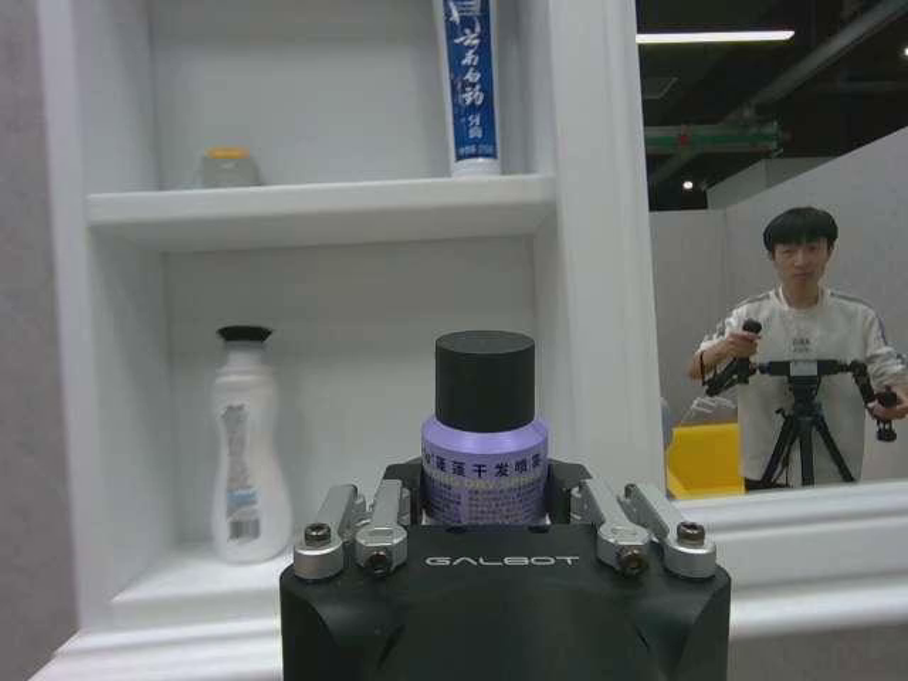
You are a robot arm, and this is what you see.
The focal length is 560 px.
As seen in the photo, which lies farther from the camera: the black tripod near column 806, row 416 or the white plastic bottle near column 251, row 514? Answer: black tripod
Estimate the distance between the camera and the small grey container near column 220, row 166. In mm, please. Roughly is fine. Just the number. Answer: 360
